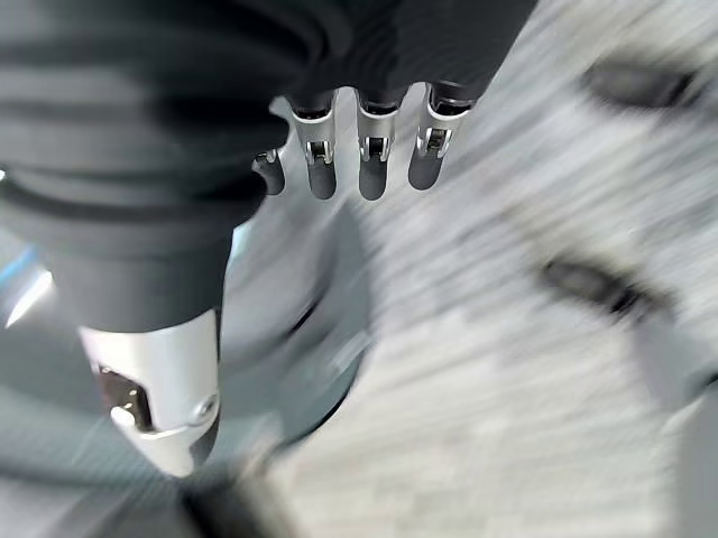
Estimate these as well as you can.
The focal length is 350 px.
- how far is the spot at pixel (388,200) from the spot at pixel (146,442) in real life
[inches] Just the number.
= 21.1
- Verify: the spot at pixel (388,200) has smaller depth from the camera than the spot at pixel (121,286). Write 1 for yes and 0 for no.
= 0
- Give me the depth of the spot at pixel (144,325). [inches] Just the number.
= 2.5
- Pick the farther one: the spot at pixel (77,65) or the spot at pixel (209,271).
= spot at pixel (209,271)
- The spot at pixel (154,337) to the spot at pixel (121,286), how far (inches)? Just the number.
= 0.5
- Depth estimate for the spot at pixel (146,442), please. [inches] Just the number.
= 3.4
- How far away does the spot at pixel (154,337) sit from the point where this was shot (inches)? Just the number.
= 2.6
